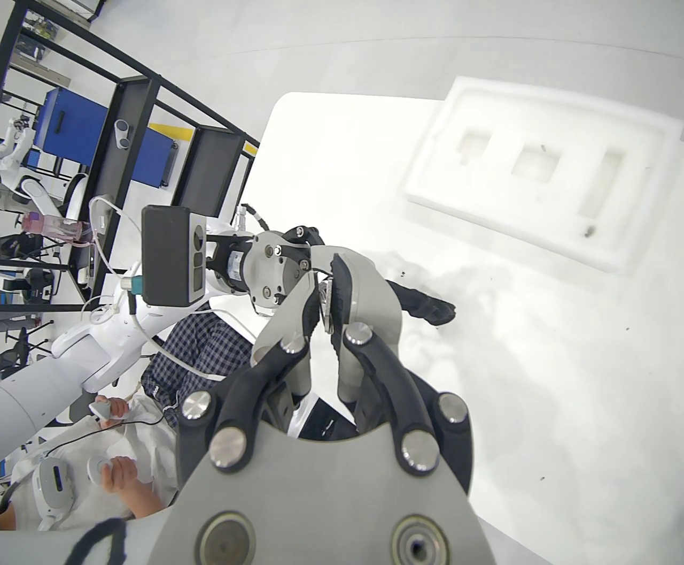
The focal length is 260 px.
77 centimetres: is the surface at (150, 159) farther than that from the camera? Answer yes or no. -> Yes.
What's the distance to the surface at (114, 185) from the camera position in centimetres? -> The camera is 81.4 centimetres from the surface at (114, 185).
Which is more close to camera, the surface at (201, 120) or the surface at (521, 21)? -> Going with the surface at (521, 21).
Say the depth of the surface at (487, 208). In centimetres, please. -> The surface at (487, 208) sits about 36.0 centimetres away.
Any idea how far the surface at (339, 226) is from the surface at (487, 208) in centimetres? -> That's roughly 26.5 centimetres.
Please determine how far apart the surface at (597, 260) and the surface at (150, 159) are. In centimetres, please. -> Approximately 243.8 centimetres.
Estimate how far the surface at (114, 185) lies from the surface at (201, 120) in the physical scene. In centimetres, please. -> They're about 136.9 centimetres apart.
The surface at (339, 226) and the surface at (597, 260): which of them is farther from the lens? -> The surface at (339, 226) is further.
